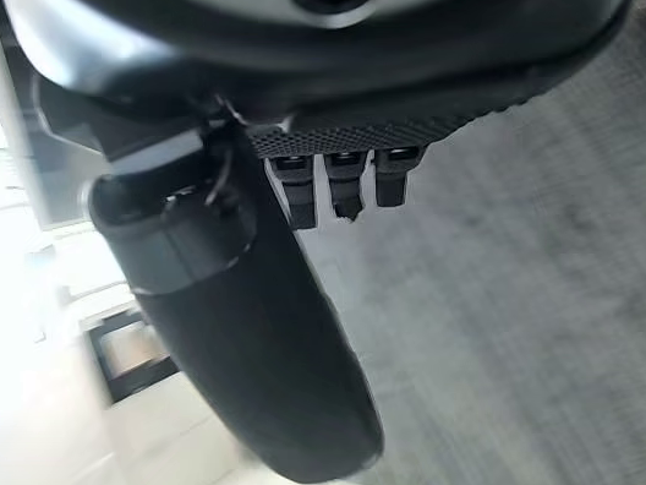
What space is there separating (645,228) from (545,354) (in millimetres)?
270

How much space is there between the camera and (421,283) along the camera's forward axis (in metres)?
0.840

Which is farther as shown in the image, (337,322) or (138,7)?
(337,322)

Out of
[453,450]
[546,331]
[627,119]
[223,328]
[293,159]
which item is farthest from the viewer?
[453,450]

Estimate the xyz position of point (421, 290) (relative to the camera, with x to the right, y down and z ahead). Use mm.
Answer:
(218, 107, 845)

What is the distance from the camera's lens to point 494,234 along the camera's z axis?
701 mm

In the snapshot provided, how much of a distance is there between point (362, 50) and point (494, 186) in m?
0.697

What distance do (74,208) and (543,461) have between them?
161.3 cm

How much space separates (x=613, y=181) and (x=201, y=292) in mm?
674

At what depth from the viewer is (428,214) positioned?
2.564ft

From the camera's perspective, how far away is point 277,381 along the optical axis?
7.0cm

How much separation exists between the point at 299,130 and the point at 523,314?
756 mm

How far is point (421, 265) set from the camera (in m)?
0.827

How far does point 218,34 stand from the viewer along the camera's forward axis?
1.81 inches

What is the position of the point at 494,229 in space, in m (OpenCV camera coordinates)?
(0.310, -0.024, 0.699)

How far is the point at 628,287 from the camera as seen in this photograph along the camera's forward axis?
58.9 centimetres

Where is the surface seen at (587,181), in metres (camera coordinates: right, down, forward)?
(0.395, -0.091, 0.587)

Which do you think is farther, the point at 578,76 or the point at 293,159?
the point at 578,76

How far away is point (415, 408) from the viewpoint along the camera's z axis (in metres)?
0.959

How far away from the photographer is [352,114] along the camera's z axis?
61mm

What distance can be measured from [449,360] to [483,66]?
0.876 meters

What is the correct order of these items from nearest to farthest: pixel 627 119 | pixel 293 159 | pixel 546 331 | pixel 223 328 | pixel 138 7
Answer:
1. pixel 138 7
2. pixel 223 328
3. pixel 293 159
4. pixel 627 119
5. pixel 546 331

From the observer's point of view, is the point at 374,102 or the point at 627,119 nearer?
the point at 374,102
